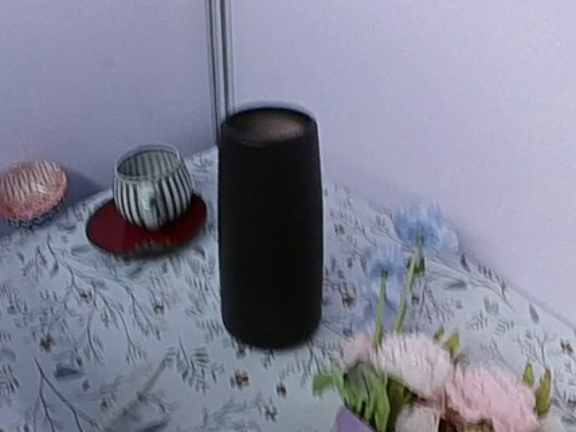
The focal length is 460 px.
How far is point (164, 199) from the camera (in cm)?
52.9
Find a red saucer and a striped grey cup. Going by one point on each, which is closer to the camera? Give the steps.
Red saucer: at (110, 231), depth ≈ 56.4 cm
Striped grey cup: at (152, 193), depth ≈ 50.8 cm
Comparison: 50.8 < 56.4
Closer to the camera: striped grey cup
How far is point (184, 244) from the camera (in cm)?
55.7
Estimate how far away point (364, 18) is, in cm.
48.5
